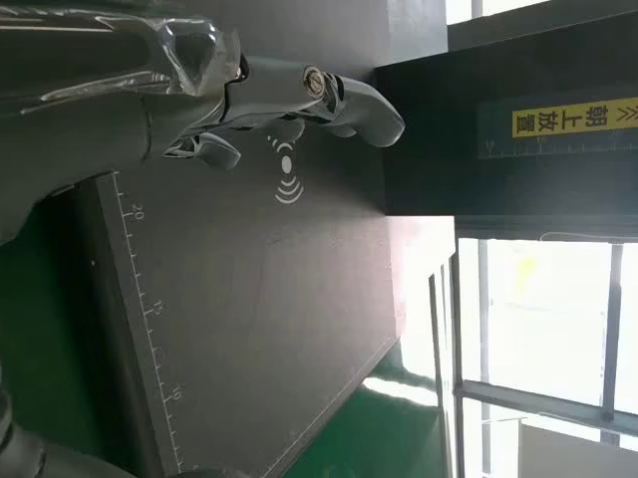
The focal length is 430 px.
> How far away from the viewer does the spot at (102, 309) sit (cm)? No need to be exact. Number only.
19
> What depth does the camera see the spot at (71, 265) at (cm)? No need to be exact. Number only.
19
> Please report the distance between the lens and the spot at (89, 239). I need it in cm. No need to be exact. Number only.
18
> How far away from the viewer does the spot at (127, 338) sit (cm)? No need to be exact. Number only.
20
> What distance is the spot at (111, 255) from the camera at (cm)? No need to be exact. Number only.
19
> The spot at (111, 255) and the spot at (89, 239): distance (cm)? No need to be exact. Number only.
1
